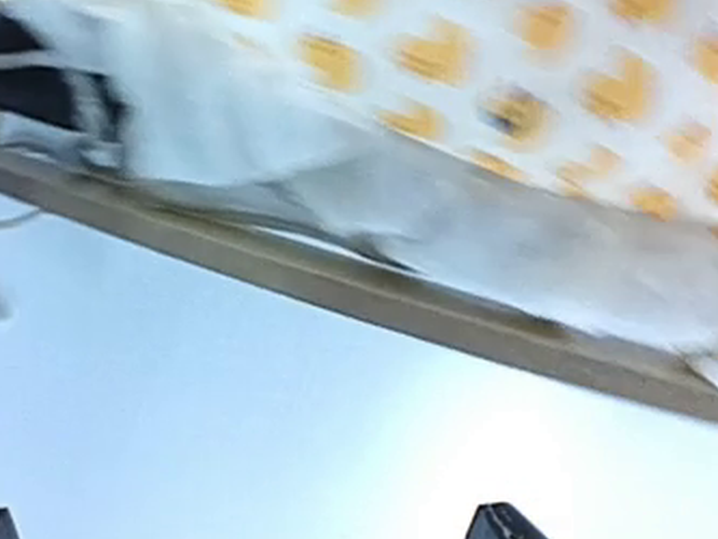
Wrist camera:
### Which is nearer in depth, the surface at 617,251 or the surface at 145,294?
The surface at 617,251.

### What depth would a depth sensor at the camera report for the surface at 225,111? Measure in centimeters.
21 centimeters.

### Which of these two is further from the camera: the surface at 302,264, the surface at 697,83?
The surface at 302,264.

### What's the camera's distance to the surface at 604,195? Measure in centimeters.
18 centimeters.

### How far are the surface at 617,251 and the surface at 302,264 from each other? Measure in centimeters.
8 centimeters.

